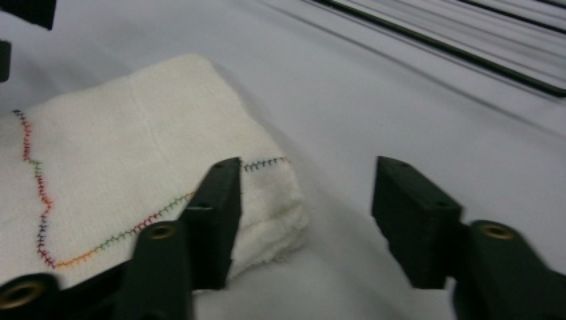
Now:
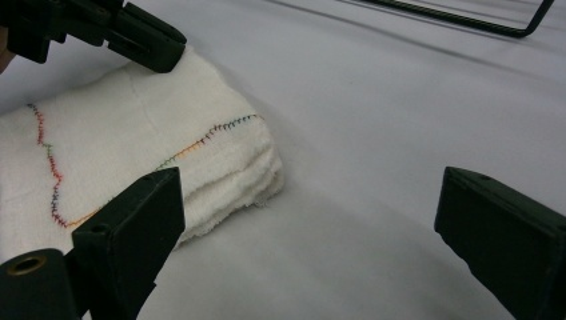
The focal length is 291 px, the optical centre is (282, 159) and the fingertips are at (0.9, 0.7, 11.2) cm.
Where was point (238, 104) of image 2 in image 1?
[262, 142]
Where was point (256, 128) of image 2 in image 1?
[284, 176]
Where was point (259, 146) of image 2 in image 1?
[287, 201]
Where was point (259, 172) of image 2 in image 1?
[284, 230]
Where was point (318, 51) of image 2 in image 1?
[344, 82]
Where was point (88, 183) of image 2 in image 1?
[83, 215]
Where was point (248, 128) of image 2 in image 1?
[274, 174]
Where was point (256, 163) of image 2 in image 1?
[282, 218]
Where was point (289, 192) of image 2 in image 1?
[310, 247]
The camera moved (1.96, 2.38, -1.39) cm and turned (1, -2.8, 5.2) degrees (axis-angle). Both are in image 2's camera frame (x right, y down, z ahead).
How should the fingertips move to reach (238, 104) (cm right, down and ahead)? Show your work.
Same point in image 1: (262, 142)
Lens distortion: small
Corrected for the turn = (262, 142) rotated by (-1, 2.8, -5.2) degrees = (275, 148)
Disparity in y = 148 - 104 = 44 px
Pixels from centre = 148 - 159 = -11 px
Depth = (focal length * move down - pixels from centre * move ahead) / disparity = (291 * 2.38 - (-11) * (-1.39)) / 44 = (692.58 - 15.29) / 44 = 677.29 / 44 = 15.4 cm
Right of the camera = (x - centre x) * depth / focal length = (238 - 282) * 15.4 / 291 = -2.3 cm
Down from the camera = (y - centre y) * depth / focal length = (104 - 159) * 15.4 / 291 = -2.9 cm
From the fingertips = (right, down, depth) - fingertips = (-2.3, -2.9, 15.4) - (0.9, 0.7, 11.2) = (-3.2, -3.6, 4.2) cm
Between the fingers? no
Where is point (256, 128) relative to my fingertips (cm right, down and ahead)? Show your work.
Same point in image 1: (284, 176)
Lens distortion: small
Corrected for the turn = (284, 176) rotated by (-1, 2.8, -5.2) degrees = (300, 180)
Disparity in y = 180 - 128 = 52 px
Pixels from centre = 180 - 159 = 21 px
Depth = (focal length * move down - pixels from centre * move ahead) / disparity = (291 * 2.38 - 21 * (-1.39)) / 52 = (692.58 - (-29.19)) / 52 = 721.77 / 52 = 13.9 cm
Right of the camera = (x - centre x) * depth / focal length = (256 - 282) * 13.9 / 291 = -1.2 cm
Down from the camera = (y - centre y) * depth / focal length = (128 - 159) * 13.9 / 291 = -1.5 cm
From the fingertips = (right, down, depth) - fingertips = (-1.2, -1.5, 13.9) - (0.9, 0.7, 11.2) = (-2.1, -2.2, 2.7) cm
Between the fingers? no
